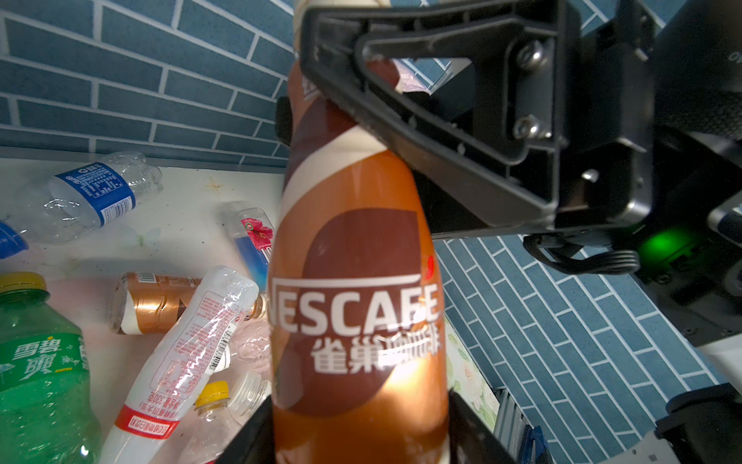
Operator: If the camera were rotated 180 degrees about its viewing axis, would the white bottle at (65, 205) appear to the left of the gripper?
Robot: no
Operator: Seen from the camera, which direction should I sweep my arm to get from the white bottle at (65, 205) over to the brown bottle at (377, 350): left or right?
Robot: right
